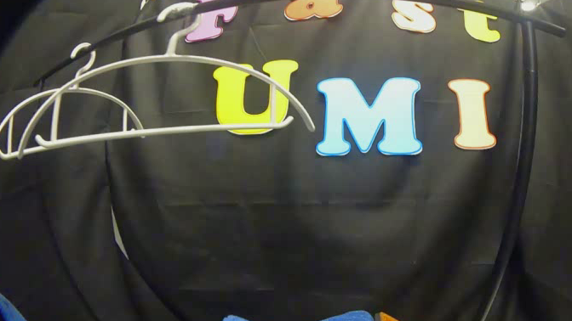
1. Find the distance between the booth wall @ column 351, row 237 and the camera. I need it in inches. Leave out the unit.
33.6
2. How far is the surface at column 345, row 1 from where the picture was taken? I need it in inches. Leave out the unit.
35.7
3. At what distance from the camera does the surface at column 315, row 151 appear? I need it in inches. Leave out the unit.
36.0
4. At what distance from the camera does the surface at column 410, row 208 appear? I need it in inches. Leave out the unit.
32.7
